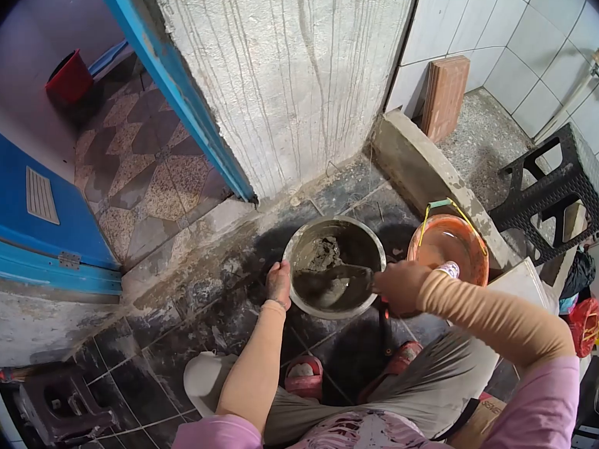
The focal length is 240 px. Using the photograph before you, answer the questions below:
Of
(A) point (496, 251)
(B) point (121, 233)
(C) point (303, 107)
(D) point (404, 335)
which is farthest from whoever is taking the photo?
(B) point (121, 233)

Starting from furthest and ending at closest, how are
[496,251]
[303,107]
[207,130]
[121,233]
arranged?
[121,233] → [496,251] → [303,107] → [207,130]

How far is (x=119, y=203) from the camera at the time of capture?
0.856 meters

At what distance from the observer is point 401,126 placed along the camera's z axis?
0.669 metres

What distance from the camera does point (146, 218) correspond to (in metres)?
0.826

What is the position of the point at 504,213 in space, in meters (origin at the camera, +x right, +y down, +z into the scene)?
(0.734, -0.042, 0.614)

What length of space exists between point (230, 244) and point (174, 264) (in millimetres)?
221

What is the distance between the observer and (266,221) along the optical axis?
826 mm

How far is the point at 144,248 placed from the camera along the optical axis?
784mm

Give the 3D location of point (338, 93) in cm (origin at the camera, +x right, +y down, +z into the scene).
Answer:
(9.2, -31.5, 50.0)

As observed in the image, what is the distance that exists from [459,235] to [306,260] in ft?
1.604

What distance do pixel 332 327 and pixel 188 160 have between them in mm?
848

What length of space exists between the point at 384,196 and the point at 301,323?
52.9cm

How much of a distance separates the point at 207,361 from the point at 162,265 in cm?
46.8

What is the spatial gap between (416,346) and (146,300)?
3.287 feet

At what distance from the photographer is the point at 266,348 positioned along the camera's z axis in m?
0.394

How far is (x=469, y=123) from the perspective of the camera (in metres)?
0.851

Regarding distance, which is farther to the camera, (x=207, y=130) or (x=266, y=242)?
(x=266, y=242)

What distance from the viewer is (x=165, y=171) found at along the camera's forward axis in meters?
0.878

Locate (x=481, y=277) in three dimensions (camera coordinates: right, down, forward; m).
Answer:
(0.544, 0.157, 0.545)

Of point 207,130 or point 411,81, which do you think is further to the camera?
point 411,81

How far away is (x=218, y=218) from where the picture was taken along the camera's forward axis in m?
0.761
